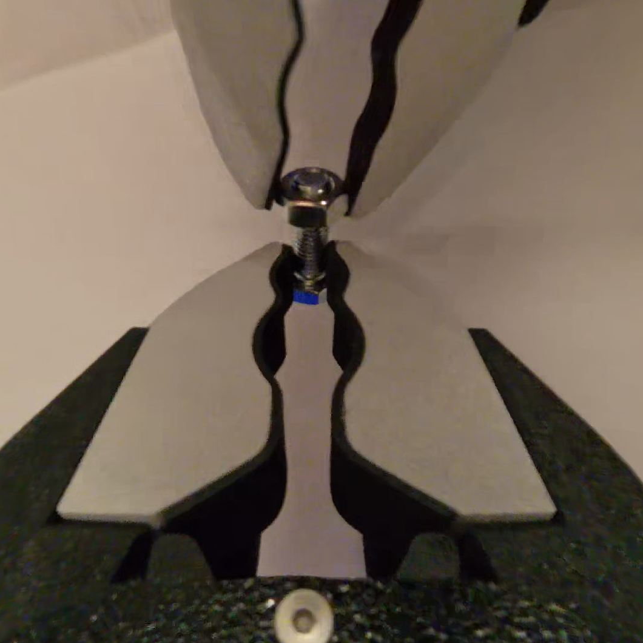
depth of the surface at x=530, y=291
Measure in centimeters.
Answer: 14.7
depth of the surface at x=375, y=573
Measure in centimeters.
Answer: 16.6
depth of the surface at x=608, y=175
Measure in centimeters.
Answer: 13.8
depth of the surface at x=17, y=174
Measure in centimeters.
Answer: 27.3
